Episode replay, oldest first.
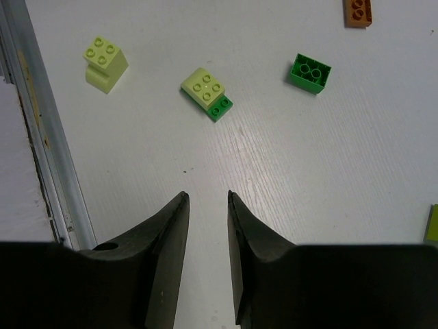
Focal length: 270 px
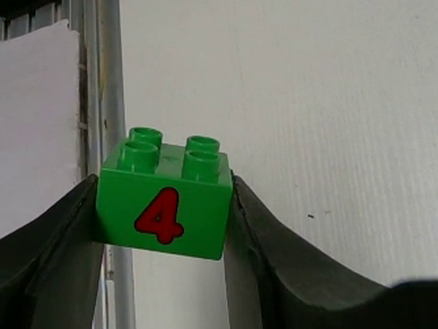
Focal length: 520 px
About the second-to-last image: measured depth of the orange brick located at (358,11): 15 inches
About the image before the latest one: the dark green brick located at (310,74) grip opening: 2 inches
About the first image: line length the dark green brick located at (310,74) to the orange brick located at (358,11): 5 inches
